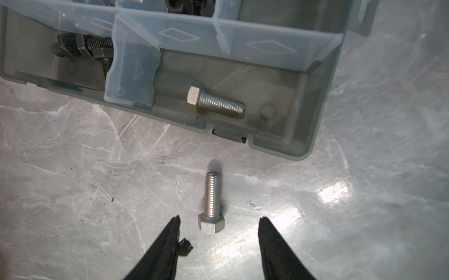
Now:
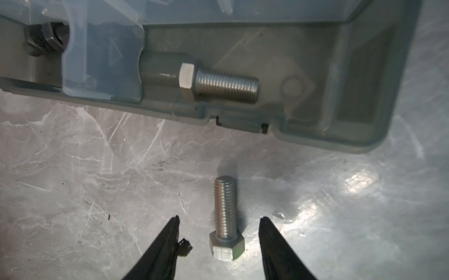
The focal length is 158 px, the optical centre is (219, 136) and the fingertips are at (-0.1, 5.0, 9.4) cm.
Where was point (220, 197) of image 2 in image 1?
[209, 186]
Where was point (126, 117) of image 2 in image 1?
[137, 117]
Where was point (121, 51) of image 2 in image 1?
[143, 68]
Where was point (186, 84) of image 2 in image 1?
[192, 101]
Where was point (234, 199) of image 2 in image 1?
[219, 189]
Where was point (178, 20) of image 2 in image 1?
[188, 50]
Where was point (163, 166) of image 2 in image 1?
[165, 160]
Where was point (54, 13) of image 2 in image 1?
[85, 27]
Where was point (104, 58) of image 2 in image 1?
[132, 74]
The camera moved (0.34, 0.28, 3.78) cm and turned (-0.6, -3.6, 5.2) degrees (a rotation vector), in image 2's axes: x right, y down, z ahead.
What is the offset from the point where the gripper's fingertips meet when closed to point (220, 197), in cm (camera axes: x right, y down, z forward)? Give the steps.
Same point in image 1: (209, 186)
Lens distortion: small
With the camera's turn undone = (209, 186) rotated by (0.6, 3.6, -5.2) degrees = (223, 184)
Shift in y = 184 - 197 = -13 px
Pixels from centre = 184 - 136 = 48 px
Depth = (focal length * move down - pixels from centre * move ahead) / shift = (158 * 0.28 - 48 * 3.78) / (-13) = (44.24 - 181.44) / (-13) = -137.2 / (-13) = 10.6 cm
Right of the camera: about 0.0 cm
Down from the camera: about 3.8 cm
Offset = (right, down, depth) - fingertips = (0.0, 3.8, 10.6) - (-0.1, 5.0, 9.4) = (0.1, -1.2, 1.2) cm
Is that point where the fingertips would close? no
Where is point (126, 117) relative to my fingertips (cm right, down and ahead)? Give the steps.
Same point in image 1: (137, 117)
Lens distortion: small
With the camera's turn undone = (137, 117) rotated by (0.6, 3.6, -5.2) degrees = (148, 123)
Shift in x = 148 - 126 = 22 px
Pixels from centre = 148 - 219 = -71 px
Depth = (focal length * move right - pixels from centre * move ahead) / shift = (158 * 0.34 - (-71) * 3.78) / 22 = (53.72 - (-268.38)) / 22 = 322.1 / 22 = 14.6 cm
Right of the camera: about -8.6 cm
Down from the camera: about -1.6 cm
Offset = (right, down, depth) - fingertips = (-8.6, -1.6, 14.6) - (-0.1, 5.0, 9.4) = (-8.5, -6.6, 5.2) cm
Is that point where the fingertips would close? no
